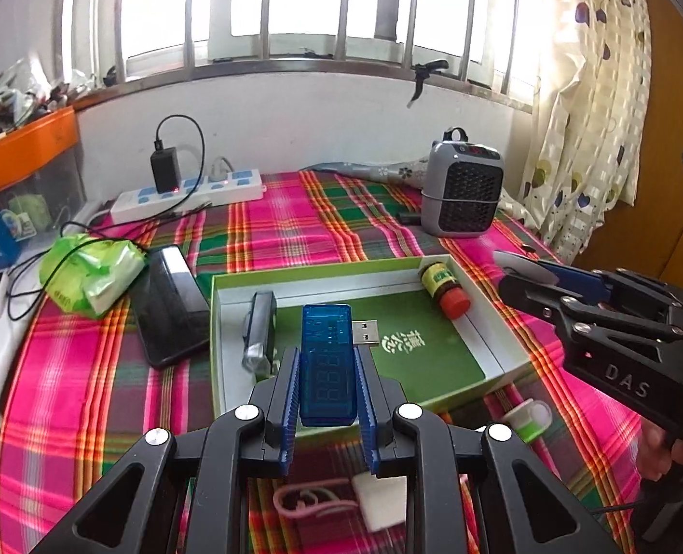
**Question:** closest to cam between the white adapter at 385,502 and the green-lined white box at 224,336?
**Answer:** The white adapter, I think.

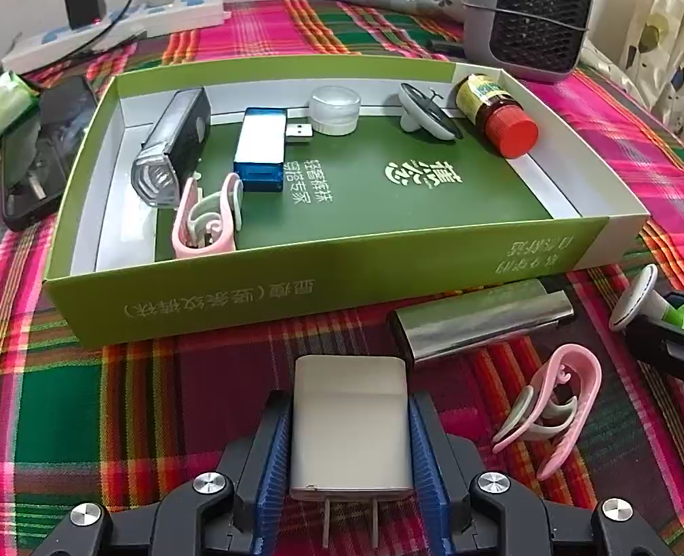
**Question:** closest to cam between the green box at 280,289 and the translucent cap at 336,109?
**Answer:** The green box, I think.

